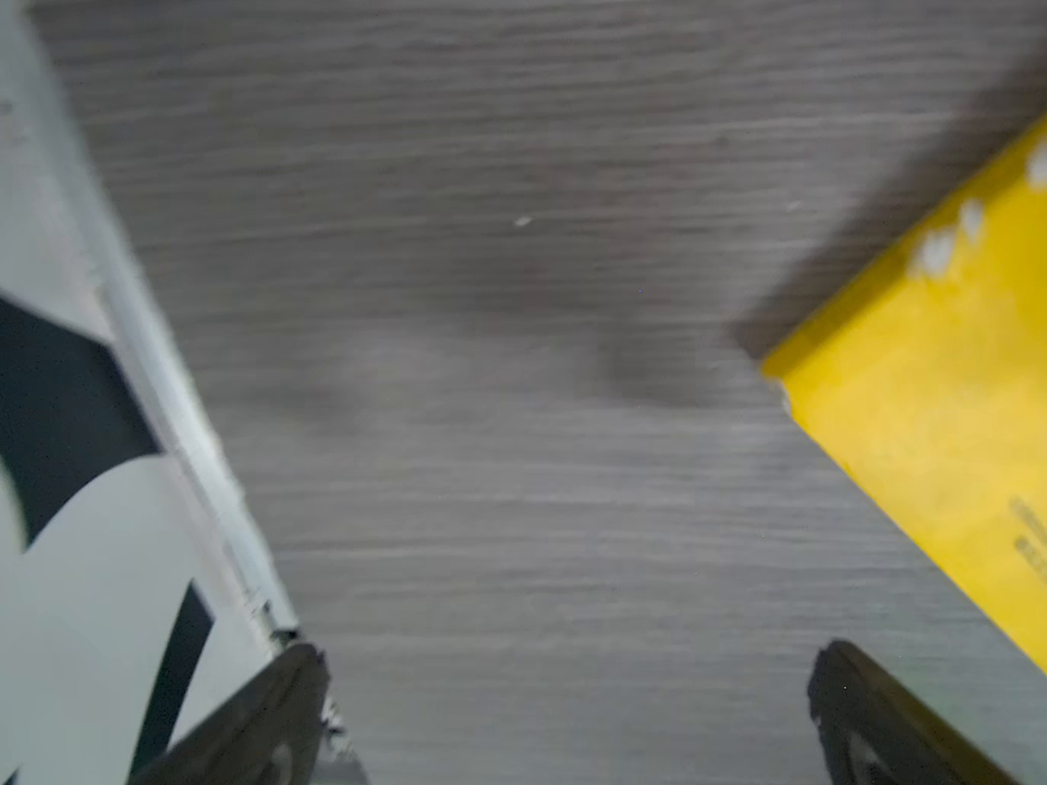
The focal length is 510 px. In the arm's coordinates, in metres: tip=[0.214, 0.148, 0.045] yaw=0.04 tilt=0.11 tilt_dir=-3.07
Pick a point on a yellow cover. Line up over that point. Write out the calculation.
Yellow cover: at (1033, 378)
Going straight down, the gripper lands at: (579, 518)
Offset right in the image ≈ 0.081 m
Offset up in the image ≈ 0.047 m
Image right, in the arm's axes = (cos(yaw), sin(yaw)) = (cos(0.04), sin(0.04)) = (0.999, 0.040)
Image up, in the arm's axes = (-sin(yaw), cos(yaw)) = (-0.040, 0.999)
Move = offset right × image right + offset up × image up = 0.081 × (0.999, 0.040) + 0.047 × (-0.040, 0.999) = (0.079, 0.050) m
Target = tip + move = (0.214, 0.148) + (0.079, 0.050) = (0.293, 0.198) m
Length of the move = √(0.079² + 0.050²) = 0.093 m
Lined up before the move (within 0.02 m)? 0.093 ≥ 0.02, so no
